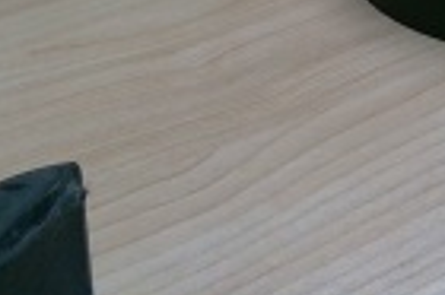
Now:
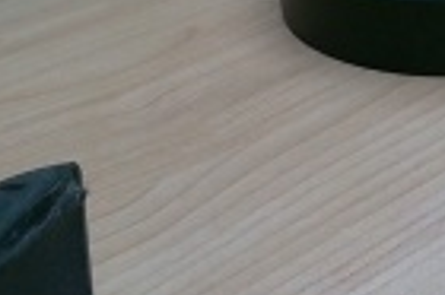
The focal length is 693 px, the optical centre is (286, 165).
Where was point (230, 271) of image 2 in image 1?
[291, 253]
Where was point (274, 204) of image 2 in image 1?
[341, 184]
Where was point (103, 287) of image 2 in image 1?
[157, 259]
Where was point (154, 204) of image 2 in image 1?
[212, 173]
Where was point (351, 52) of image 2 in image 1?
[427, 22]
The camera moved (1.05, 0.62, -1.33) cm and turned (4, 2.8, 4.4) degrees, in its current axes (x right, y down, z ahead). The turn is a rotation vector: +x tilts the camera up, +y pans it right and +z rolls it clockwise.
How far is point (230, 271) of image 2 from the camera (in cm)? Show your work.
Same point in image 1: (291, 253)
Lens distortion: small
Without the rotation = (291, 253) rotated by (-4, -2.8, -4.4) degrees = (266, 303)
Parallax in x = 266 - 230 = 36 px
Pixels from centre = 266 - 286 = -20 px
Depth = (focal length * move right - pixels from centre * move ahead) / parallax = (693 * 1.05 - (-20) * (-1.33)) / 36 = (727.65 - 26.6) / 36 = 701.05 / 36 = 19.5 cm
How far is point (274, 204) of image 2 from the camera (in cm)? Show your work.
Same point in image 1: (341, 184)
Lens distortion: small
Without the rotation = (341, 184) rotated by (-4, -2.8, -4.4) degrees = (310, 229)
Parallax in x = 310 - 274 = 36 px
Pixels from centre = 310 - 286 = 24 px
Depth = (focal length * move right - pixels from centre * move ahead) / parallax = (693 * 1.05 - 24 * (-1.33)) / 36 = (727.65 - (-31.92)) / 36 = 759.57 / 36 = 21.1 cm
